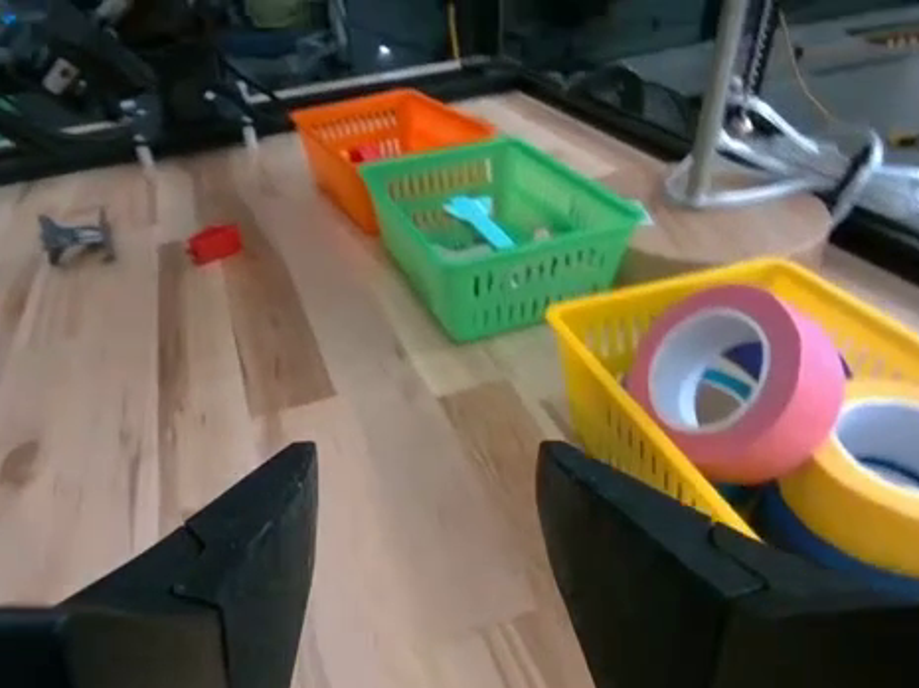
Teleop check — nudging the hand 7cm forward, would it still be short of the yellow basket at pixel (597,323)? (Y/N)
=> Y
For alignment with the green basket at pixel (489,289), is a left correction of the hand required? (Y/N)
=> N
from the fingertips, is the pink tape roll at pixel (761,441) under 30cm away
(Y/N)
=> Y
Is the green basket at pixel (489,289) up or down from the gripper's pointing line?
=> down
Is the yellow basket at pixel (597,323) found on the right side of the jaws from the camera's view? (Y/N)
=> Y
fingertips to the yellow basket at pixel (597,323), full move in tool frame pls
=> right 8.0cm; down 2.5cm; forward 15.8cm
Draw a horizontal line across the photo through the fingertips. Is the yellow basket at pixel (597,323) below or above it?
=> above
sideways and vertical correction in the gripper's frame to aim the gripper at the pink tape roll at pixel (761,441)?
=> right 10.0cm; down 3.2cm
